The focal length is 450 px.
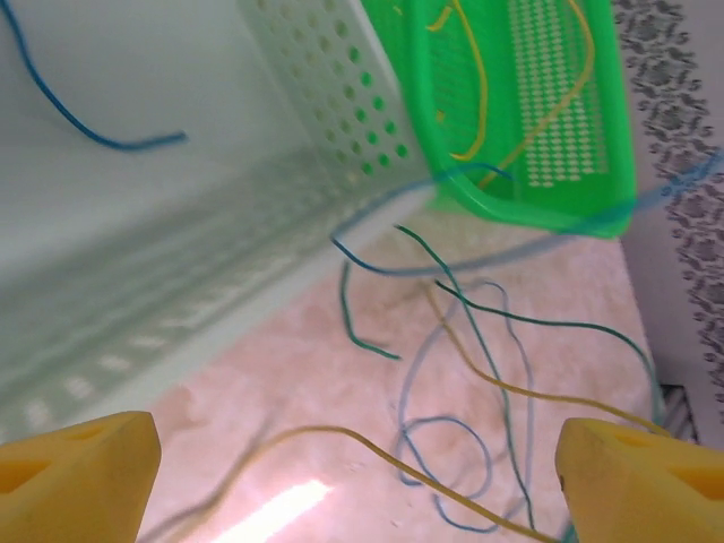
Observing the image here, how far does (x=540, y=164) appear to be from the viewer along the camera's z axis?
0.429 meters

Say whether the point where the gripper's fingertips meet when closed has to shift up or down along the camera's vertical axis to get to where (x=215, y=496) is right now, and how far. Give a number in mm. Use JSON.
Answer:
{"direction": "down", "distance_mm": 83}

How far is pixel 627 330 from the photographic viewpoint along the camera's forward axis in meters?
0.558

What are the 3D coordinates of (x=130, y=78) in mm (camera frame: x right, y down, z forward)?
(-120, -105, 236)

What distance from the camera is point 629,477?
7.1 cm

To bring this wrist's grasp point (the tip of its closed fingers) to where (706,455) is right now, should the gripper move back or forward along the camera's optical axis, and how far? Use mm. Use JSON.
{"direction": "back", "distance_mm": 20}

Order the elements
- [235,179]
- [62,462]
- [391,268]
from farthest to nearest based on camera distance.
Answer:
[391,268], [235,179], [62,462]

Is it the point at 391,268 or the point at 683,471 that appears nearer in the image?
the point at 683,471

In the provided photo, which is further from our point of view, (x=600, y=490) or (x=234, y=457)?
(x=234, y=457)

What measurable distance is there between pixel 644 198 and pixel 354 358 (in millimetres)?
538

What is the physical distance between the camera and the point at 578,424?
0.284ft

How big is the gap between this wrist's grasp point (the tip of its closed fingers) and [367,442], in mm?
217

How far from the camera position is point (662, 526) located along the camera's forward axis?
0.064 metres

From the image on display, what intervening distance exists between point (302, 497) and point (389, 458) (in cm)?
7.0

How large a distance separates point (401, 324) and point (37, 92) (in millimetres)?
253

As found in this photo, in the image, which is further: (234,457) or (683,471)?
(234,457)

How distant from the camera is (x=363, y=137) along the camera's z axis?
26.8 centimetres

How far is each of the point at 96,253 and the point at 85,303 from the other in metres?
0.025

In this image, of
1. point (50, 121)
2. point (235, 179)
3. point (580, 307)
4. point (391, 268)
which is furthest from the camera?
point (580, 307)

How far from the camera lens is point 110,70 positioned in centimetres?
23.0

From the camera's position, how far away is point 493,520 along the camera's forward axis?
1.179 feet

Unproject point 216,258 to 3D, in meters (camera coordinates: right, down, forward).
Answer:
(-0.078, -0.009, 0.250)

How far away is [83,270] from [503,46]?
44.2 cm

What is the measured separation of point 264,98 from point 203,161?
0.063 meters

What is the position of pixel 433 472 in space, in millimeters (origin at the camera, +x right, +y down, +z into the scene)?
(59, 146, 328)

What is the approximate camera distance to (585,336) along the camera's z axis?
0.492 meters

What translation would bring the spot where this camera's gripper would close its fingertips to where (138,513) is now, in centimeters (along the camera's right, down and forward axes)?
(-4.4, 1.3, -0.6)
